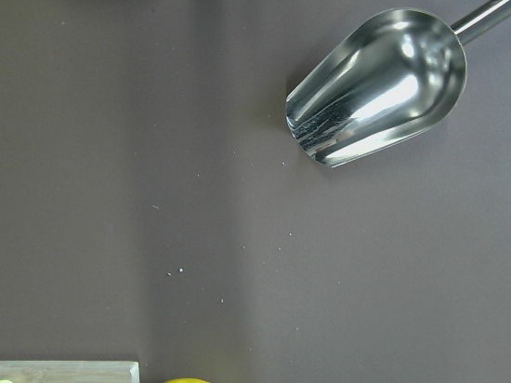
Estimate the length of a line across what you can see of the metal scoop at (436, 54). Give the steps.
True size ~ 7.7 cm
Endpoints: (401, 9), (463, 88)
Apparent size = sqrt((463 - 401)**2 + (88 - 9)**2) = 100 px
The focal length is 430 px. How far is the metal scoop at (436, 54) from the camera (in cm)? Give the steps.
Distance = focal length * true size / apparent size = 430 * 7.7 / 100 = 33.1 cm
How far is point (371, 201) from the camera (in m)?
0.377
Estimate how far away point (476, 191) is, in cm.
37.6
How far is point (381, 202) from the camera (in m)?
0.377
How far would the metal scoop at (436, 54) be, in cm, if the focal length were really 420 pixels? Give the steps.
Distance = focal length * true size / apparent size = 420 * 7.7 / 100 = 32.3 cm
